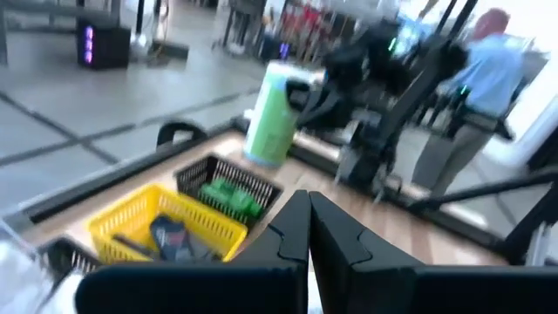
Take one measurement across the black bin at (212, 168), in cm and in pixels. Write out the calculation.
True span ≈ 15.6 cm
Opposite edges: (188, 166), (268, 211)
Span in pixels = √((268 - 188)² + (211 - 166)²) = 92 px
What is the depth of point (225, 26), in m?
5.394
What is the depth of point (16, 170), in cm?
154.0
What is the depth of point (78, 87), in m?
2.660
